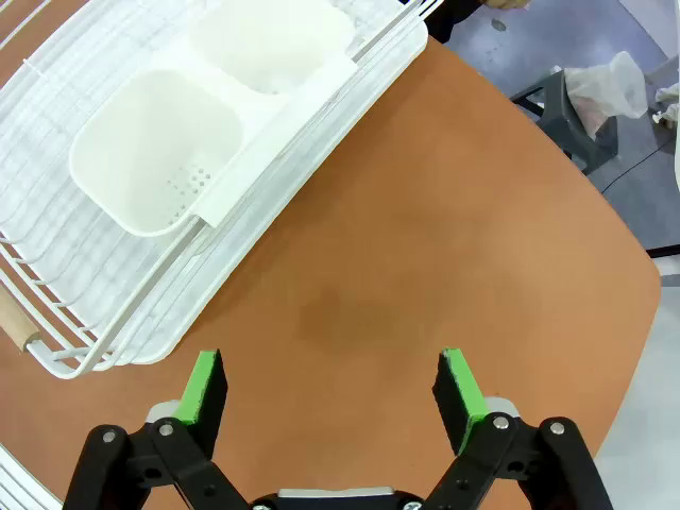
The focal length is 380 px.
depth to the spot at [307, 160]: 293 mm
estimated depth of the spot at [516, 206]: 336 mm
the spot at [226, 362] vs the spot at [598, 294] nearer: The spot at [226, 362]
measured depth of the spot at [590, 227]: 351 mm
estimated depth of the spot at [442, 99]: 336 mm
